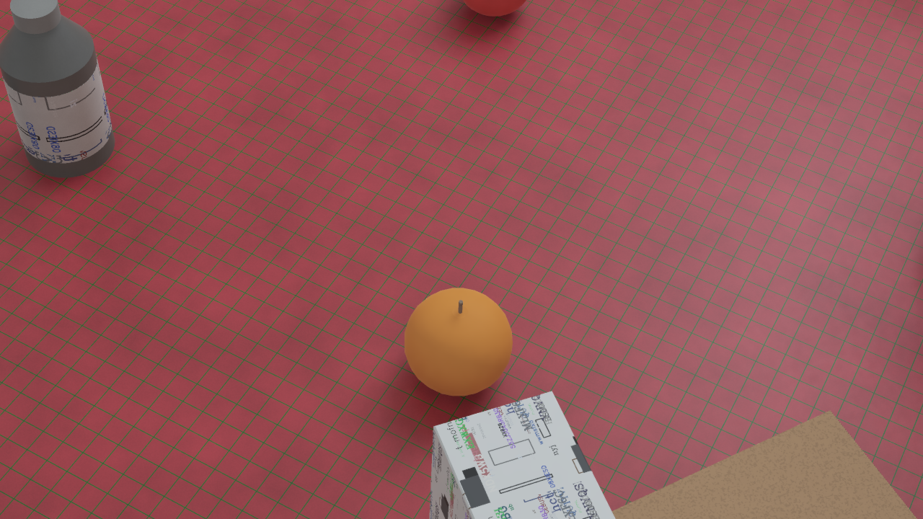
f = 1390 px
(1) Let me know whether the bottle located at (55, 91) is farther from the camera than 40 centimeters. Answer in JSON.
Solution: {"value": true}
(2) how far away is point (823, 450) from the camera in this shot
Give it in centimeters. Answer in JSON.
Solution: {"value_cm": 82.4}
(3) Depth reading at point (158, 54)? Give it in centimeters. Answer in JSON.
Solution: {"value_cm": 106.5}
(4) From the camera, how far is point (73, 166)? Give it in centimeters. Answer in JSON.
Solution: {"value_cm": 97.4}
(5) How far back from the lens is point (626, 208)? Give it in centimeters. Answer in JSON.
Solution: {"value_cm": 98.4}
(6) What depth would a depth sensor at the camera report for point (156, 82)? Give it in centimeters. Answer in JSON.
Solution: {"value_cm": 104.5}
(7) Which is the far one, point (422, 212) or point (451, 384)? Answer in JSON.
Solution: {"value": "point (422, 212)"}
